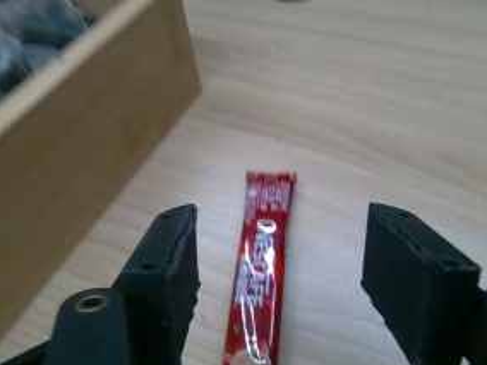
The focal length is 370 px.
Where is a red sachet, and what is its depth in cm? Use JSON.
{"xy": [261, 290], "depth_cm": 15.8}
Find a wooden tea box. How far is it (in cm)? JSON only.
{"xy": [33, 180], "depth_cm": 15.7}
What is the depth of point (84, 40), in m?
0.167
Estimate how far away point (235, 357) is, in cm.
14.3
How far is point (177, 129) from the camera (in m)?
0.237
